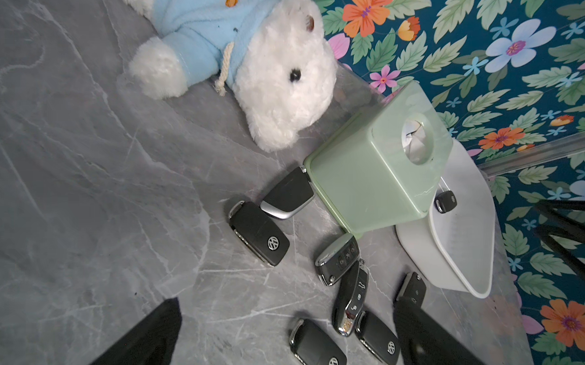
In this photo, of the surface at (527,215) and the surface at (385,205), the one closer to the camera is the surface at (385,205).
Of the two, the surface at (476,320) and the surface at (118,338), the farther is the surface at (476,320).
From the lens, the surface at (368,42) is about 403 millimetres away.
